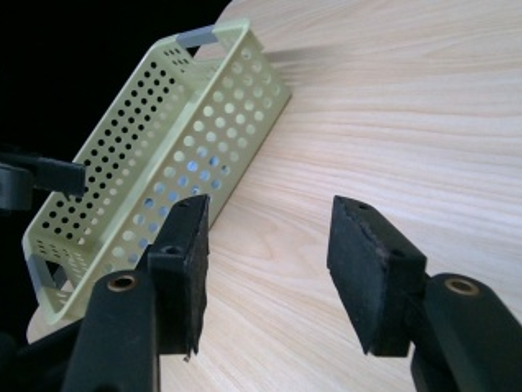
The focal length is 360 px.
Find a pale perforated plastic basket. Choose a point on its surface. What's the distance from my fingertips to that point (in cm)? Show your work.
Where the fingertips would meet: pixel (262, 217), depth ~ 11.2 cm
Pale perforated plastic basket: pixel (173, 143), depth ~ 27.9 cm
Forward = object depth - fingertip depth = 27.9 - 11.2 = 16.7 cm
Right of the fingertips ~ -5.7 cm
Down from the fingertips ~ -4.8 cm
Straight-line distance = sqrt(forward**2 + right**2 + down**2) = sqrt(16.7**2 + (-5.7)**2 + (-4.8)**2) = 18.3 cm
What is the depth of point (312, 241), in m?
0.250
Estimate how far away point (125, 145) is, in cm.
46.3
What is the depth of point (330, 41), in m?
0.352
